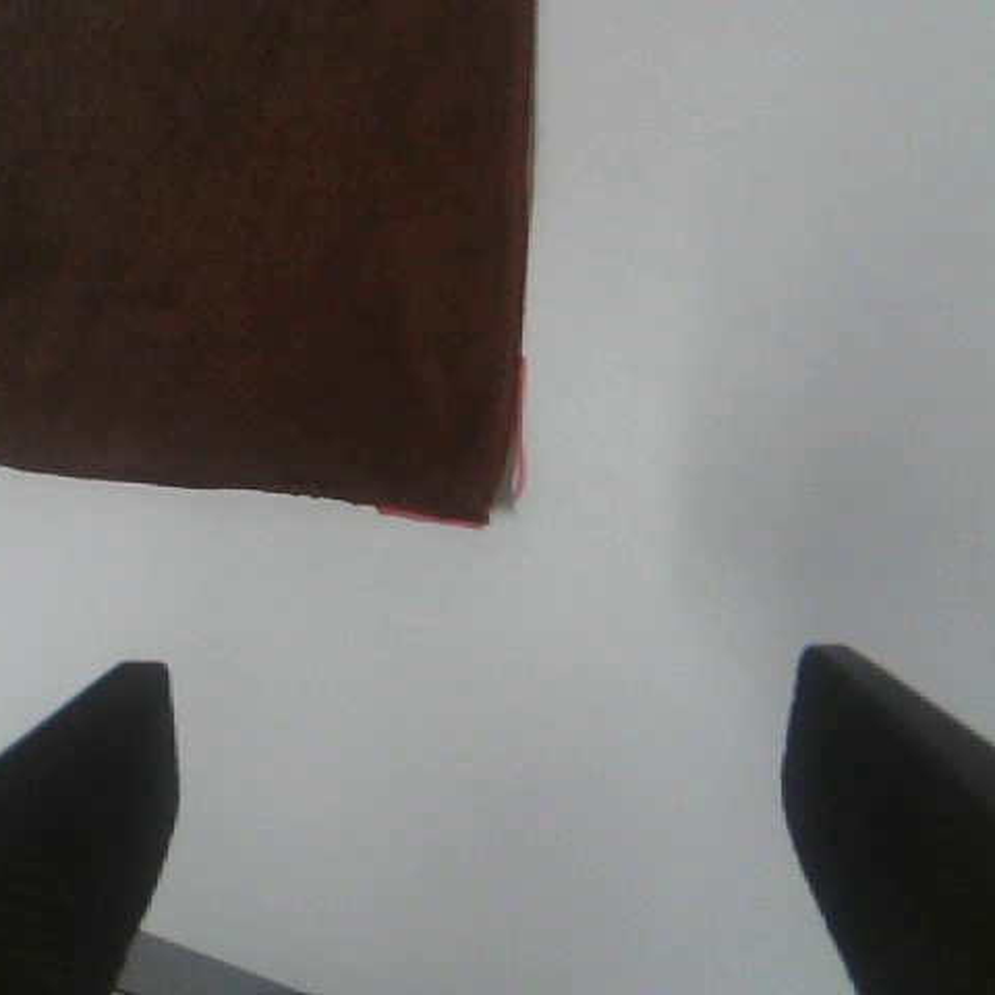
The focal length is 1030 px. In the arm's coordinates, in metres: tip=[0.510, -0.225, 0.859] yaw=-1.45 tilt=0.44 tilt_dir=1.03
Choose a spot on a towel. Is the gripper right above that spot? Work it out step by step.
Towel: pixel (164, 229)
Where the gripper would land: (644, 556)
Gap right in the picture ≈ -0.128 m
Gap up in the picture ≈ 0.076 m
Picture right, in the arm's axes = (cos(yaw), sin(yaw)) = (cos(-1.45), sin(-1.45)) = (0.121, -0.993)
Picture up, in the arm's axes = (-sin(yaw), cos(yaw)) = (0.993, 0.121)
Move = gap right * picture right + gap up * picture up = -0.128 * (0.121, -0.993) + 0.076 * (0.993, 0.121) = (0.060, 0.136) m
Target = tip + move = (0.510, -0.225) + (0.060, 0.136) = (0.570, -0.089) m
Length of the move = sqrt(0.060^2 + 0.136^2) = 0.149 m
Lined up (within 0.02 m)? 0.149 >= 0.02, so no
